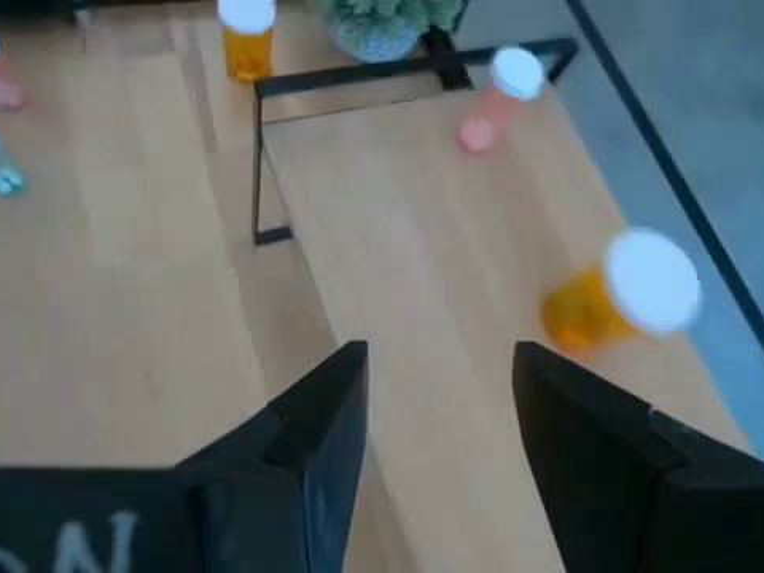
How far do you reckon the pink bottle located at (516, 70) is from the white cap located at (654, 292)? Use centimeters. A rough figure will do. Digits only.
13
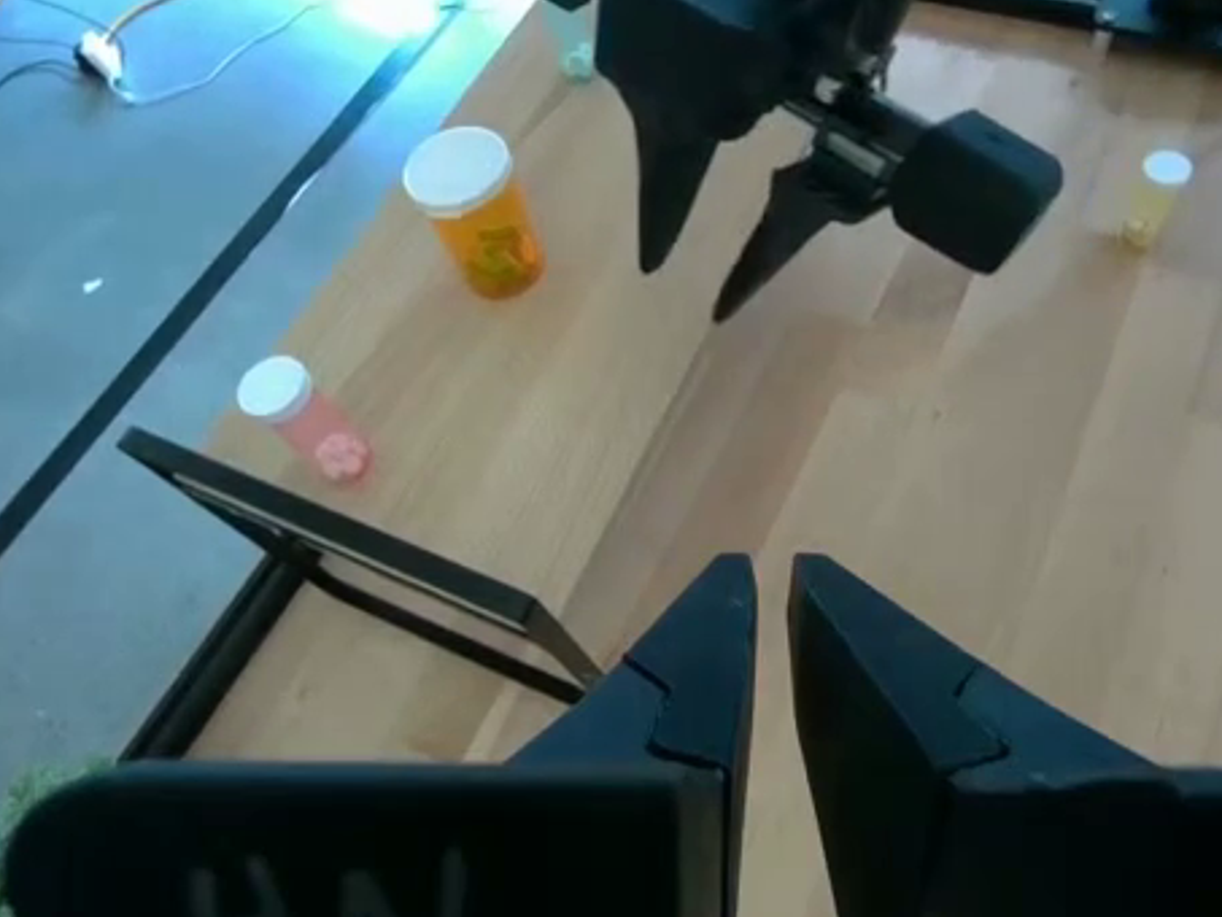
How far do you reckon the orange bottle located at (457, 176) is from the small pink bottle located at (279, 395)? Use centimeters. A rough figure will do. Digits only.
11
